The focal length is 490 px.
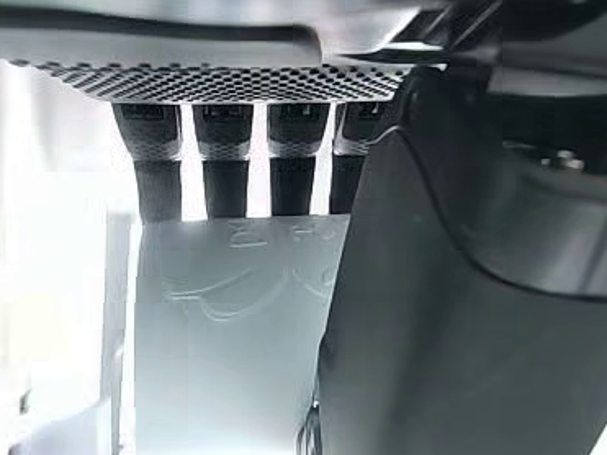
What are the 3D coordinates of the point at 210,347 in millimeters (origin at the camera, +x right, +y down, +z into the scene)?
(-23, 29, 121)

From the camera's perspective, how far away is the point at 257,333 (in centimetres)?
12.4

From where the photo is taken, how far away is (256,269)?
130mm

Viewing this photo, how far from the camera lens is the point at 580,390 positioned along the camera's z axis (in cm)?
6.7

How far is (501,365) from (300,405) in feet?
0.20

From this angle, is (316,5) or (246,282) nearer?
(316,5)

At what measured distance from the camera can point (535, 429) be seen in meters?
0.07

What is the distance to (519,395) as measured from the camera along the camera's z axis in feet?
0.23

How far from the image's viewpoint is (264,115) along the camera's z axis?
14.1cm

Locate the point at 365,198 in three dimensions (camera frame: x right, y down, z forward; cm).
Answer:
(0.9, -0.4, 7.6)

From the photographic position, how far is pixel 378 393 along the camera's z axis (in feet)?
0.25

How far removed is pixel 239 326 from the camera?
12.4 cm

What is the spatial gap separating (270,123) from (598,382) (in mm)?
97

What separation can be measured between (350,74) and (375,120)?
1.94 inches

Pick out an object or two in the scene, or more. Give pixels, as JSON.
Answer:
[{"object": "cup", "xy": [226, 337]}]

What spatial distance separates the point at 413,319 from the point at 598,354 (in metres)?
0.02

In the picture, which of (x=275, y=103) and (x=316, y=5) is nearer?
(x=316, y=5)

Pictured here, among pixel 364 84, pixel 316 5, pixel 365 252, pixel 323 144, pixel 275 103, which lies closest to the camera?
pixel 316 5
